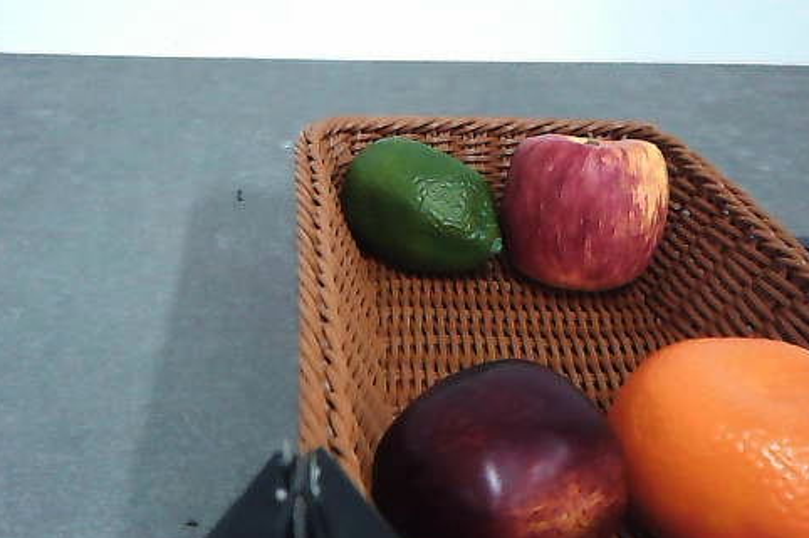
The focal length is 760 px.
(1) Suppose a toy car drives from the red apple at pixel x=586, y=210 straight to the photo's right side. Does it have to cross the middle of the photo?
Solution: no
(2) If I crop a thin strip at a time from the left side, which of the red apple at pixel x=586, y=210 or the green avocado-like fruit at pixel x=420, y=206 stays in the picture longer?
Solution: the red apple
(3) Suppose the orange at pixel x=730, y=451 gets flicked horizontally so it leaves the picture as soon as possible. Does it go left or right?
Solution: right
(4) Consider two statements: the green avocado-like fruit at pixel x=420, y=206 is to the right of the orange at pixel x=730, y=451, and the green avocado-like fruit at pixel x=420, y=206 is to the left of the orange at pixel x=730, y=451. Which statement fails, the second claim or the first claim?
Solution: the first claim
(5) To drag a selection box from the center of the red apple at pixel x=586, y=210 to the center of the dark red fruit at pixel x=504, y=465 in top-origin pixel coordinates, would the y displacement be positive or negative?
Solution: positive
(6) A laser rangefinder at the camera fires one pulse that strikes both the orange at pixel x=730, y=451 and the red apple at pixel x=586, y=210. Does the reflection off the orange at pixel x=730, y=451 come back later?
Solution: no
